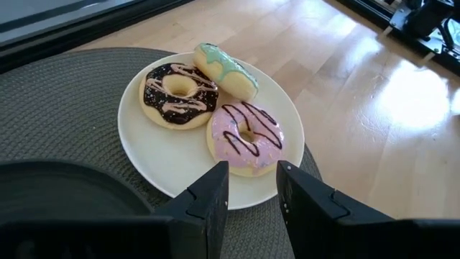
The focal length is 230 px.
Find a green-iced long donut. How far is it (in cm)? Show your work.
Location: (226, 71)
Edge pixels: (196, 47), (254, 95)
Size in the image = √((254 - 196)² + (95 - 47)²) = 75 px
Actual size ≈ 7.8 cm
Depth = focal length × actual size / size in the image = 230 × 7.8 / 75 = 23.9 cm
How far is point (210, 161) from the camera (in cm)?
23.0
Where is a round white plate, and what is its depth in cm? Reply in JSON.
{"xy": [162, 162], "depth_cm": 21.3}
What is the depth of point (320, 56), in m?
0.41
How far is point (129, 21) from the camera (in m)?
0.32
